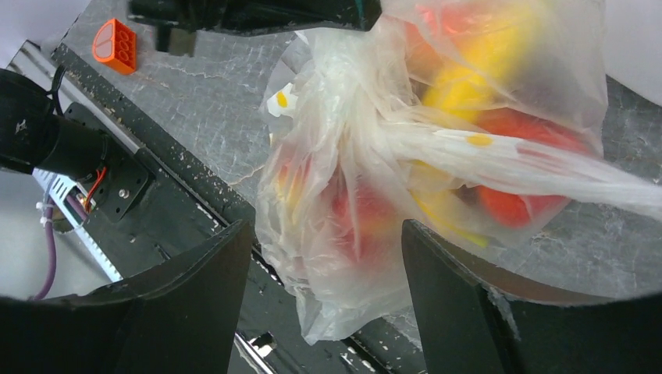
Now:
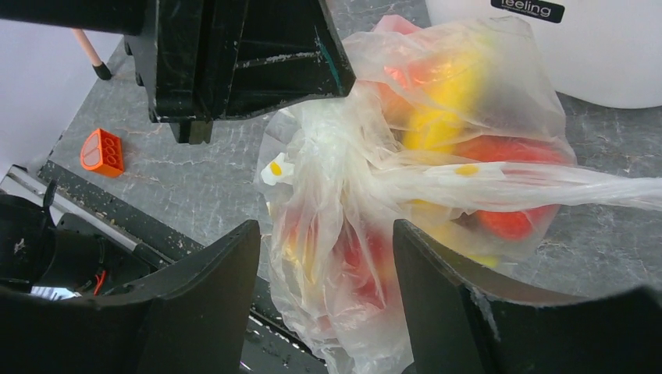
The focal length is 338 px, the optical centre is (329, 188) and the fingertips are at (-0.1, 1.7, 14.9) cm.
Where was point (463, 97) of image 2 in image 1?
[496, 59]
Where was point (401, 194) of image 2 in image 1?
[404, 151]
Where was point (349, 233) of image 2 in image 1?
[341, 181]
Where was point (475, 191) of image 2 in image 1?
[481, 164]
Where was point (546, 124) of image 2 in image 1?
[581, 111]
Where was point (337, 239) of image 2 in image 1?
[327, 184]
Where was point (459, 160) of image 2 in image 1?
[474, 128]
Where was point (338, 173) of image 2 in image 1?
[340, 115]
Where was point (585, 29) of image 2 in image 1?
out of view
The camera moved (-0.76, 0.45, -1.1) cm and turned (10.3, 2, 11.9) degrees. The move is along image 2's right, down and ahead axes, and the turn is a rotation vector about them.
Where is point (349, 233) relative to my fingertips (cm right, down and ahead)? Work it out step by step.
Match in image 1: (341, 181)
Lens distortion: small
Corrected for the turn = (341, 181) rotated by (-10.3, -2, -11.9) degrees = (334, 241)
Shift in x = 334 - 349 = -15 px
Pixels from centre = 334 - 329 = 5 px
Depth = (focal length · move right - pixels from centre · move ahead) / shift = (338 · (-0.76) - 5 · (-1.1)) / (-15) = (-256.88 - (-5.5)) / (-15) = -251.38 / (-15) = 16.8 cm
Right of the camera = (x - centre x) · depth / focal length = (349 - 329) · 16.8 / 338 = 1.0 cm
Down from the camera = (y - centre y) · depth / focal length = (233 - 188) · 16.8 / 338 = 2.2 cm
Offset = (right, down, depth) - fingertips = (1.0, 2.2, 16.8) - (-0.1, 1.7, 14.9) = (1.1, 0.5, 1.9) cm
Is that point where the fingertips would close? maybe
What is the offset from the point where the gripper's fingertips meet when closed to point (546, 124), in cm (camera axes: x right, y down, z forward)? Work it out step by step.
Match in image 1: (581, 111)
Lens distortion: small
Corrected for the turn = (581, 111) rotated by (-10.3, -2, -11.9) degrees = (541, 128)
Shift in x = 541 - 546 = -5 px, too small to triangulate
Depth ≈ 18.2 cm
Right of the camera = (x - centre x) · depth / focal length = (546 - 329) · 18.2 / 338 = 11.7 cm
Down from the camera = (y - centre y) · depth / focal length = (124 - 188) · 18.2 / 338 = -3.4 cm
Offset = (right, down, depth) - fingertips = (11.7, -3.4, 18.2) - (-0.1, 1.7, 14.9) = (11.8, -5.1, 3.3) cm
Is that point where the fingertips would close? no
